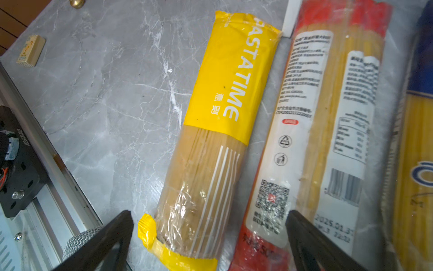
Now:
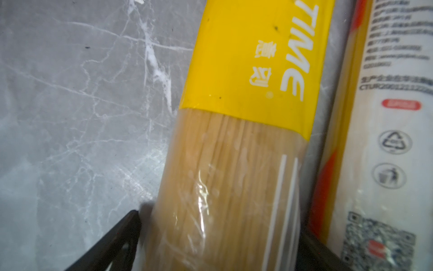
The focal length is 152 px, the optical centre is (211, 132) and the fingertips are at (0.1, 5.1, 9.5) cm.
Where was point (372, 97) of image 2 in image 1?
[279, 118]
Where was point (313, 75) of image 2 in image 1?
[245, 108]
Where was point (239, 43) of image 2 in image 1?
[207, 94]
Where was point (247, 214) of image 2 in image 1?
[204, 172]
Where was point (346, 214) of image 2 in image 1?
[261, 181]
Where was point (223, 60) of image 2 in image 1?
[200, 102]
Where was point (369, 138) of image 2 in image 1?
[275, 140]
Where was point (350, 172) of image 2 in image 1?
[265, 158]
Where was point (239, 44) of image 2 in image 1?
[208, 95]
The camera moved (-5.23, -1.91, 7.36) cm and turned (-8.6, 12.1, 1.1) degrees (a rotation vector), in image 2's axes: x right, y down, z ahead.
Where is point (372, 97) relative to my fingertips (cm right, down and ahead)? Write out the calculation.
Same point in image 1: (279, 118)
Lens distortion: small
Without the rotation = (279, 118) rotated by (8.6, -12.1, -1.1) degrees = (244, 95)
Disparity in x = 244 − 372 = -128 px
Pixels from centre = 244 − 211 = 33 px
Depth = (focal length × move right − pixels from centre × move ahead) ÷ disparity = (152 × (-5.23) − 33 × 7.36) ÷ (-128) = (-794.96 − 242.88) ÷ (-128) = -1037.84 ÷ (-128) = 8.1 cm
Right of the camera ≈ 8.7 cm
Down from the camera ≈ -1.7 cm
From the fingertips = (right, down, depth) − fingertips = (8.7, -1.7, 8.1) − (0.1, 5.1, 9.5) = (8.6, -6.8, -1.4) cm
Would the fingertips close on that exact spot? no
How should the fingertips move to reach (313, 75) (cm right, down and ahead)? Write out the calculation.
Same point in image 1: (245, 108)
Lens distortion: small
Without the rotation = (245, 108) rotated by (8.6, -12.1, -1.1) degrees = (212, 84)
Disparity in x = 212 − 313 = -101 px
Pixels from centre = 212 − 211 = 1 px
Depth = (focal length × move right − pixels from centre × move ahead) ÷ disparity = (152 × (-5.23) − 1 × 7.36) ÷ (-101) = (-794.96 − 7.36) ÷ (-101) = -802.32 ÷ (-101) = 7.9 cm
Right of the camera ≈ 5.3 cm
Down from the camera ≈ -2.8 cm
From the fingertips = (right, down, depth) − fingertips = (5.3, -2.8, 7.9) − (0.1, 5.1, 9.5) = (5.2, -7.9, -1.6) cm
Would the fingertips close on that exact spot? no
